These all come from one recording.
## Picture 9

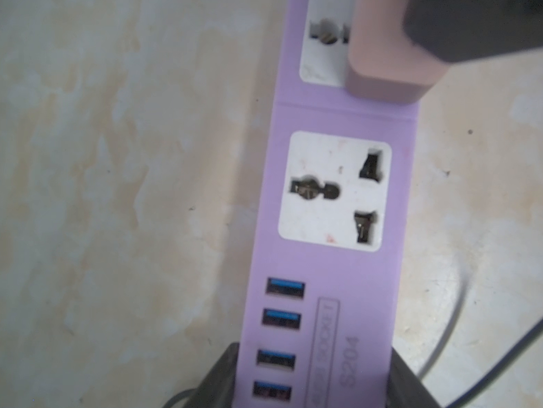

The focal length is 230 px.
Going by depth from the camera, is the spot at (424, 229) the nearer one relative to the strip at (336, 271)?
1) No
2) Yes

1

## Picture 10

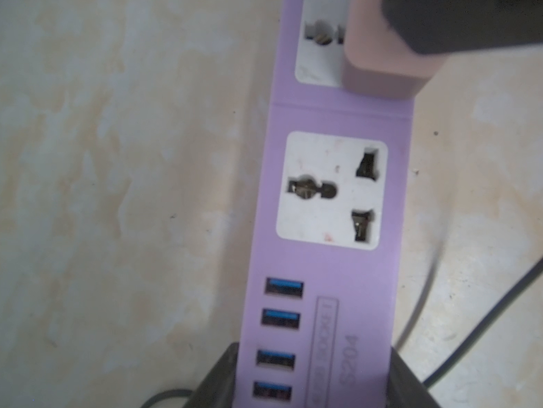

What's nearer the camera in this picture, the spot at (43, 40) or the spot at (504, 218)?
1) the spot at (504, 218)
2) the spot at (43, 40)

1

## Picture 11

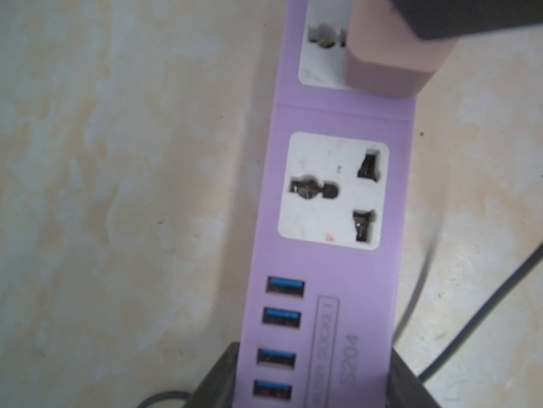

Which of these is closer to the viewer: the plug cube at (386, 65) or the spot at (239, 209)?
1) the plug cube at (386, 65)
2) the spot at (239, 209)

1

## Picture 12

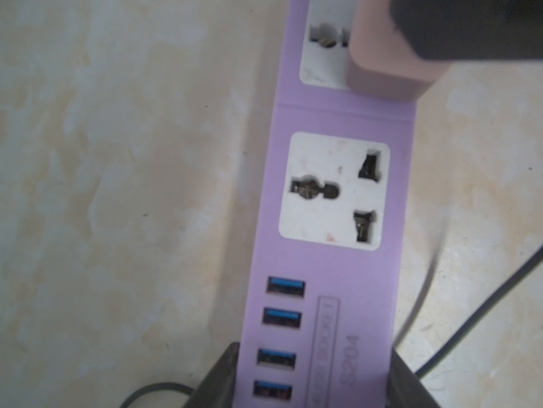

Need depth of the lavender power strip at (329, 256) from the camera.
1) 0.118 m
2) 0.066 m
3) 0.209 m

2

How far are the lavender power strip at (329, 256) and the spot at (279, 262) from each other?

0.015 m

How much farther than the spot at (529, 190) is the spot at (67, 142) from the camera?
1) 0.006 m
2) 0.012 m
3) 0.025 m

3

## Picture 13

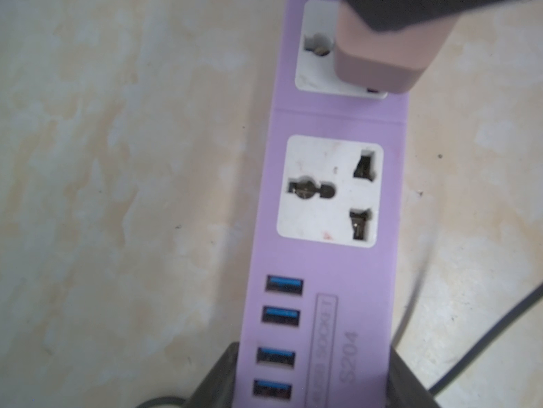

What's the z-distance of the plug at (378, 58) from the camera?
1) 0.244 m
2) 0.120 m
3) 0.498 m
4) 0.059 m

4

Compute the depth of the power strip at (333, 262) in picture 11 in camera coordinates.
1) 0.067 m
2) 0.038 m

1

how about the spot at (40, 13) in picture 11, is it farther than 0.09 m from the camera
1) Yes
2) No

1

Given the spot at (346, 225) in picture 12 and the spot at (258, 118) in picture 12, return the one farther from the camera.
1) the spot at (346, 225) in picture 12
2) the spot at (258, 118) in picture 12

2

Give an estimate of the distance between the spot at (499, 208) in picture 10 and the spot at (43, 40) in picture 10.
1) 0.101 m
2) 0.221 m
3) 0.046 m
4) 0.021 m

2

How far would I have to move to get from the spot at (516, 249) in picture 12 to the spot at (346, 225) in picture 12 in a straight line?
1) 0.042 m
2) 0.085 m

2

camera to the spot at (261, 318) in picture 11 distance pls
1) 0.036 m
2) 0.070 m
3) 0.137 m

2

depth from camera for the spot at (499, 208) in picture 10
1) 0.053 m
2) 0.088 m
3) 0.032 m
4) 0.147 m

2

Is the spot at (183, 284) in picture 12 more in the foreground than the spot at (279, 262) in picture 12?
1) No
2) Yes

1

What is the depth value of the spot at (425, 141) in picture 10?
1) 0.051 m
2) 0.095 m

2

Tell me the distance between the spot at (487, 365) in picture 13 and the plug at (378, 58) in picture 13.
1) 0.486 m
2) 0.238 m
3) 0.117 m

3

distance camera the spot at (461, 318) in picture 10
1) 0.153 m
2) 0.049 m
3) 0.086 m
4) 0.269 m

3

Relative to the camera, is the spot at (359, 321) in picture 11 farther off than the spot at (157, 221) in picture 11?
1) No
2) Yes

1

